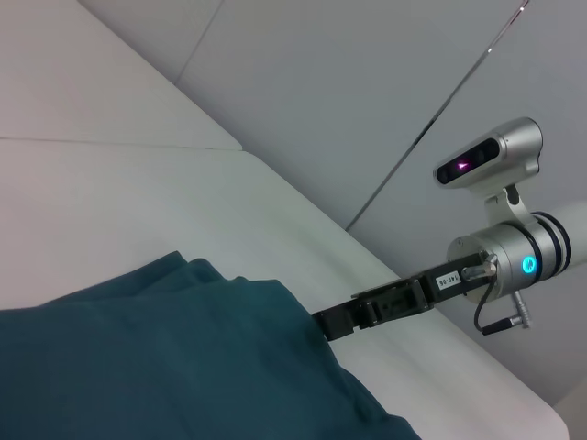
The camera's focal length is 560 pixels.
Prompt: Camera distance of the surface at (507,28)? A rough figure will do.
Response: 29 inches

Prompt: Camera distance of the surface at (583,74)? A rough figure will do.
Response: 28 inches

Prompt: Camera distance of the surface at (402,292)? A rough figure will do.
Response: 17 inches

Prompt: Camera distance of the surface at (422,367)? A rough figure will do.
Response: 23 inches

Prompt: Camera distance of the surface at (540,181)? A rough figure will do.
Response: 29 inches

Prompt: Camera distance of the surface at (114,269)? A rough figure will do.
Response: 16 inches

